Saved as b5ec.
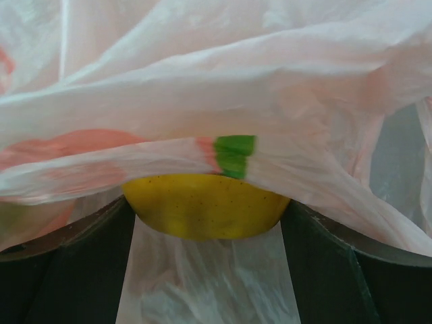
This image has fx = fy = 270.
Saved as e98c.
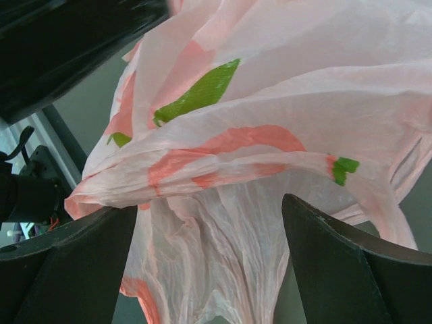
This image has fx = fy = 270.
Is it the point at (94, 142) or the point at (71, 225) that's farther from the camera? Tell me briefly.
That's the point at (94, 142).

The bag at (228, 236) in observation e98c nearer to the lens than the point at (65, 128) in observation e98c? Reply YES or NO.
YES

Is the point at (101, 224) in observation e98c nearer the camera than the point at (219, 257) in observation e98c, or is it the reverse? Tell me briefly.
Going with the point at (101, 224) in observation e98c.

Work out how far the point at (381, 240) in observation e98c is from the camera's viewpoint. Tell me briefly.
8.6 cm, roughly.

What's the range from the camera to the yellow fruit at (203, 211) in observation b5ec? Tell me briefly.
It's 11.1 cm away.

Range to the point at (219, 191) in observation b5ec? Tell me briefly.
The depth is 10.8 cm.

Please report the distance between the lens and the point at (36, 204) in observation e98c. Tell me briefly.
Estimated at 33.4 cm.

